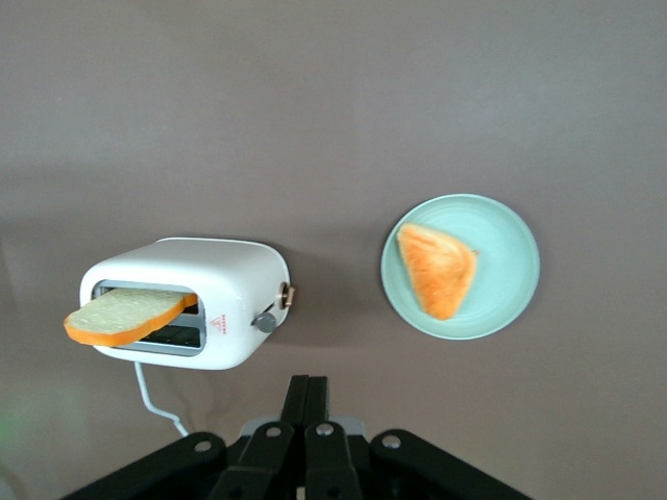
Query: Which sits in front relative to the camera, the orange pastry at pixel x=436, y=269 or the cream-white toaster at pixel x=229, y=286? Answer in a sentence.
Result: It looks like the cream-white toaster is nearer.
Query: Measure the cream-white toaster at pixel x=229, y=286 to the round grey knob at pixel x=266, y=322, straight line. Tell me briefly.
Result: Looks like 5.9 centimetres.
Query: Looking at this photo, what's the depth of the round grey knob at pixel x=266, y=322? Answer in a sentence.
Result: The depth is 46.5 centimetres.
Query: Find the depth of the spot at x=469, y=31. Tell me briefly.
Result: 49.0 centimetres or so.
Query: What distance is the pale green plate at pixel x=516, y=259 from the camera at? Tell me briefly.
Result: Around 52.7 centimetres.
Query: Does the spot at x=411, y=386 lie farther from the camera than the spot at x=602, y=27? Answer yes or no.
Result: yes
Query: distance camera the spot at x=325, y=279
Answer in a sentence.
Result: The spot at x=325, y=279 sits about 59.2 centimetres away.
